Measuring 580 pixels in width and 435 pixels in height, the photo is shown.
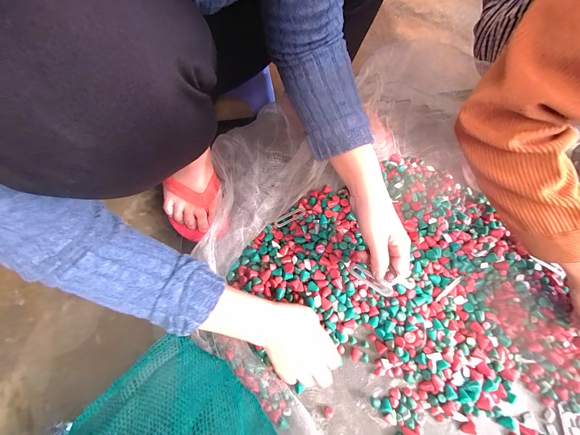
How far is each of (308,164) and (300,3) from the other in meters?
0.20

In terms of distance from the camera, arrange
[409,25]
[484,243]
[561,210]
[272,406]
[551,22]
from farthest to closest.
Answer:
[409,25], [484,243], [272,406], [561,210], [551,22]

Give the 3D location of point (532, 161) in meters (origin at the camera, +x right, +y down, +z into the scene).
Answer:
(0.241, -0.056, 0.255)

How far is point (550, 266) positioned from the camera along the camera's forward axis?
37.6cm

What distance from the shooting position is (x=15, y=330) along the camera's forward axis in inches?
14.71

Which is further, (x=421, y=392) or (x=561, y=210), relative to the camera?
(x=421, y=392)

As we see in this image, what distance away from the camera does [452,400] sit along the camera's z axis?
0.33 m

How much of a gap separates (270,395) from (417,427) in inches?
7.45

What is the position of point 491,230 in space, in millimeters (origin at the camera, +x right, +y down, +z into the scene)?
(318, 21, 406)

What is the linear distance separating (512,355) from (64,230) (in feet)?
1.81

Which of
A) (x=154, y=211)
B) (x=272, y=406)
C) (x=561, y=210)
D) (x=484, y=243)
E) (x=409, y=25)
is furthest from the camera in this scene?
(x=409, y=25)

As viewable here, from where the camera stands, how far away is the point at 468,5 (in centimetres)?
91.9

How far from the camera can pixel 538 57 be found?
0.22 m

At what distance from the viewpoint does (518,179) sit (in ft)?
0.89

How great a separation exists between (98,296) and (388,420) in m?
0.36

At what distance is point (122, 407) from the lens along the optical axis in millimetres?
260

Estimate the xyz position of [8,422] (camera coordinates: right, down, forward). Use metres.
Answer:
(-0.367, 0.267, 0.335)

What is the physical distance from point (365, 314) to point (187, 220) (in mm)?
305

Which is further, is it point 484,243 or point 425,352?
point 484,243

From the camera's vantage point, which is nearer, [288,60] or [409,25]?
[288,60]

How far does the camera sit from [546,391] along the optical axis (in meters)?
0.35

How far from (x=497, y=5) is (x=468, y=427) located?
23.99 inches

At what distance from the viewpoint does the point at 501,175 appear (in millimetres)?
280
